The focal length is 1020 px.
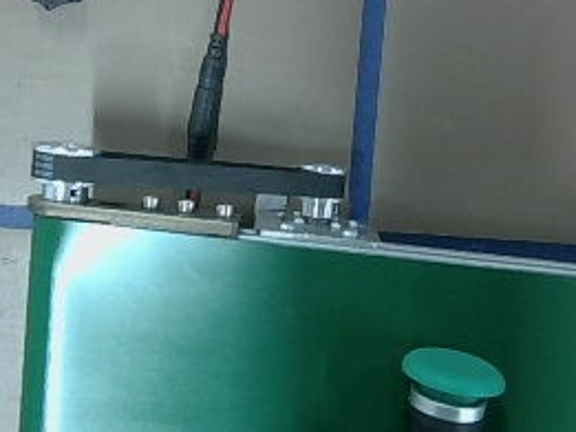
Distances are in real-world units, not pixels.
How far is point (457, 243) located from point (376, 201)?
42 millimetres

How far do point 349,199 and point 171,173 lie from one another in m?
0.10

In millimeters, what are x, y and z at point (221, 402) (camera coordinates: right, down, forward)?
(-26, 73, 396)

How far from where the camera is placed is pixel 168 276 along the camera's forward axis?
38.9 centimetres

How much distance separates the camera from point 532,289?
39.2 centimetres

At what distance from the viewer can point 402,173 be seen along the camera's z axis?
0.46m

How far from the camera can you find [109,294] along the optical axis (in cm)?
38.9

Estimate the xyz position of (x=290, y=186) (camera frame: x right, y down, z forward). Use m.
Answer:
(0.001, -0.012, 0.415)

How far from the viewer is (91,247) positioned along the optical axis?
387mm

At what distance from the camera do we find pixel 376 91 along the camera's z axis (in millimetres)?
456

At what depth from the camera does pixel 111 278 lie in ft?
1.27

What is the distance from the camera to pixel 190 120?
0.45 meters

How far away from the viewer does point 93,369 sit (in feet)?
1.29

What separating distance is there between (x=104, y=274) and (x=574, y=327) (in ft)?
0.59

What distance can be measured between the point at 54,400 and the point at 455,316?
0.520 feet

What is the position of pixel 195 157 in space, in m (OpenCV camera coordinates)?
(-0.041, -0.026, 0.455)
